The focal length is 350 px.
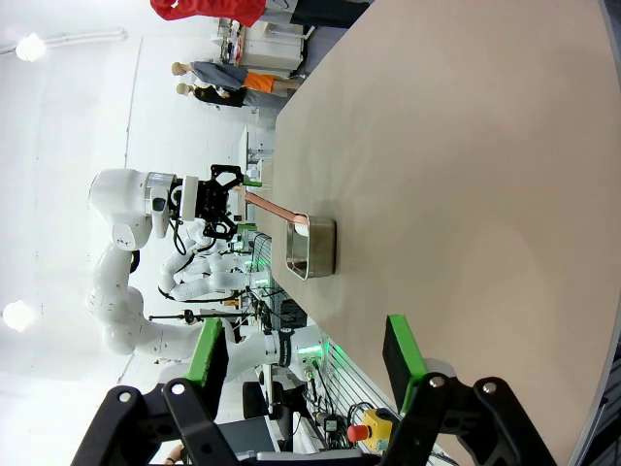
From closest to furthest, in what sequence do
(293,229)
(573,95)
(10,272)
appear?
(573,95), (293,229), (10,272)

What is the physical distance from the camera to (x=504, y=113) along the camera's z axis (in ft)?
0.853

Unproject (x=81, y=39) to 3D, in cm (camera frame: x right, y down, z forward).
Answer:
(-310.4, -271.7, 349.9)

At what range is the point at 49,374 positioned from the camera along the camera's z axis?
339.7 cm

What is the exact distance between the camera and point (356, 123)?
0.563 metres

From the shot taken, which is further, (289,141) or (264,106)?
(264,106)

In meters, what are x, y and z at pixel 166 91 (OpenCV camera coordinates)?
(-1.868, -1.912, 4.026)

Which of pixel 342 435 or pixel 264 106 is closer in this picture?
pixel 342 435

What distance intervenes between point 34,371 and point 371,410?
185.33 inches

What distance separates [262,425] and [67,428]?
3.107 meters

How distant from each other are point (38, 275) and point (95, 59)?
288.9cm

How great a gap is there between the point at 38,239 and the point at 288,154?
13.333ft

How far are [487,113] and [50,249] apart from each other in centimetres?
463.1

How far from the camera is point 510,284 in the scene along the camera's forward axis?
0.854ft

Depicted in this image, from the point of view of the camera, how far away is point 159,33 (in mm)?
3938

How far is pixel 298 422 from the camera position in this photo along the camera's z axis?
131.5 centimetres

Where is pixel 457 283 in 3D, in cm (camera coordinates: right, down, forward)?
(14.5, 4.4, 32.9)

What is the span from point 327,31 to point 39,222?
3982mm

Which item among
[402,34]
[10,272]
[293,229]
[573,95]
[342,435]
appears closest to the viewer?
[573,95]

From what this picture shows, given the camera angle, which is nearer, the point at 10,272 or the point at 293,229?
the point at 293,229

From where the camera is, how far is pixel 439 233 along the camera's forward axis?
36.0 cm

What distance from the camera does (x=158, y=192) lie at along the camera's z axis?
0.589 meters

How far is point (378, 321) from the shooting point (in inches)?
19.17
